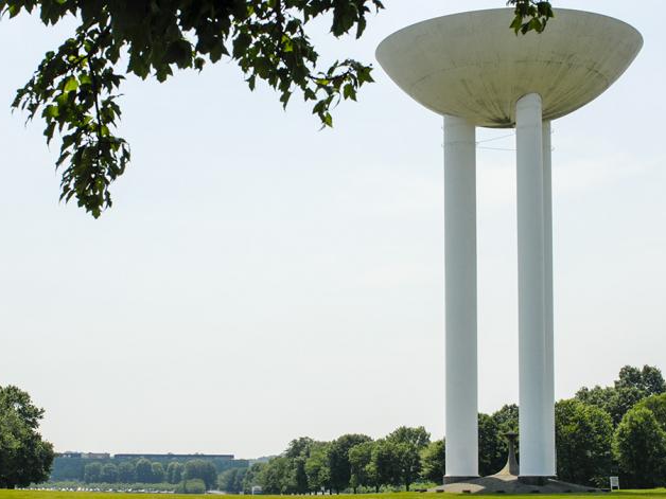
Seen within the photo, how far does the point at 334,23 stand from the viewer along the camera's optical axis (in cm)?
640

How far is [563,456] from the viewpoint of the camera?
61.6 m

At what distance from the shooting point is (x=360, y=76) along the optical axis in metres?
8.30

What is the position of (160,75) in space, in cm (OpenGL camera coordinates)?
(-102, 103, -615)

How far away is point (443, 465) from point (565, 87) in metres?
44.8

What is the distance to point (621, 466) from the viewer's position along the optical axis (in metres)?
61.3

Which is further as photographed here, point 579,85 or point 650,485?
point 650,485

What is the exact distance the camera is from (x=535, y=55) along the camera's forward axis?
37.1 meters

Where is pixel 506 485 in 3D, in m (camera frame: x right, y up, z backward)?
(6.11, -8.34, -36.62)

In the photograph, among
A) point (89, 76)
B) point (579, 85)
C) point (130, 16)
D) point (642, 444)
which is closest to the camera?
point (130, 16)

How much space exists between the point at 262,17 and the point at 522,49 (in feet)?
101

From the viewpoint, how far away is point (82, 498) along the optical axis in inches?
939

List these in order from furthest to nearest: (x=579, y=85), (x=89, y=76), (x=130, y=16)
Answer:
(x=579, y=85)
(x=89, y=76)
(x=130, y=16)

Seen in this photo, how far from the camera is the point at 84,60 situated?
26.0 feet

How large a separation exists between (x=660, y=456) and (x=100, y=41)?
5879cm

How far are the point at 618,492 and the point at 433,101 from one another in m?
17.8

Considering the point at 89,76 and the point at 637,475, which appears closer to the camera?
the point at 89,76

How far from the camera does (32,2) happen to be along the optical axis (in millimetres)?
6267

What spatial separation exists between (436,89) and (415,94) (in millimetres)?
1378

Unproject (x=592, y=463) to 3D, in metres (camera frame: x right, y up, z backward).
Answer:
(15.53, -12.83, -62.21)

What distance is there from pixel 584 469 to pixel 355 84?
57.9 metres

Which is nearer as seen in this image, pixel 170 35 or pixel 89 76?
pixel 170 35

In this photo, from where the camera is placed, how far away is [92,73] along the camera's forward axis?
7849 mm
